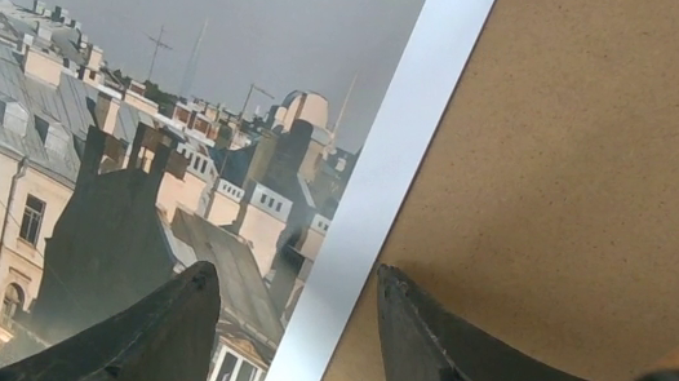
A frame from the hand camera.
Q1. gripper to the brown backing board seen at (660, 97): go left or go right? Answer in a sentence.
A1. Aligning the TCP with the brown backing board seen at (660, 97) requires a shift to the right.

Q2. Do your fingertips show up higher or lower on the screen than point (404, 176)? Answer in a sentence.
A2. In the camera image, the fingertips appear lower than point (404, 176).

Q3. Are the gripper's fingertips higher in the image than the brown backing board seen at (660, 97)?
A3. No.

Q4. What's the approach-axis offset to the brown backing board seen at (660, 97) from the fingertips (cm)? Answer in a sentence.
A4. Ignoring sideways offset, the brown backing board seen at (660, 97) is ahead of the fingertips along the gripper's pointing direction by 1.1 centimetres.

